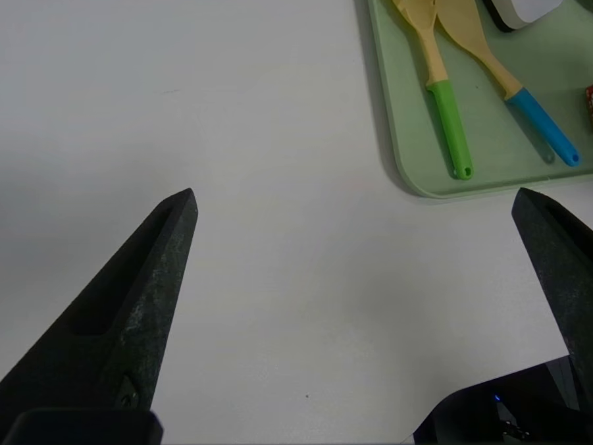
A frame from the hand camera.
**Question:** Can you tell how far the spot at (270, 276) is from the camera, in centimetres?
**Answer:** 28.6 centimeters.

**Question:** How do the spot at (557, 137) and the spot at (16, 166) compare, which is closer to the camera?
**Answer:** The spot at (16, 166).

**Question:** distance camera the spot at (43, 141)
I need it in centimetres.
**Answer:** 26.0 centimeters.

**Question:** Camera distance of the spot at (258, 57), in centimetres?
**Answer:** 29.5 centimeters.

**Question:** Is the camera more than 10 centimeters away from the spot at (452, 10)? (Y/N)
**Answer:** Y.

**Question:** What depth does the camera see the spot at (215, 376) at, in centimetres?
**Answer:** 27.3 centimeters.

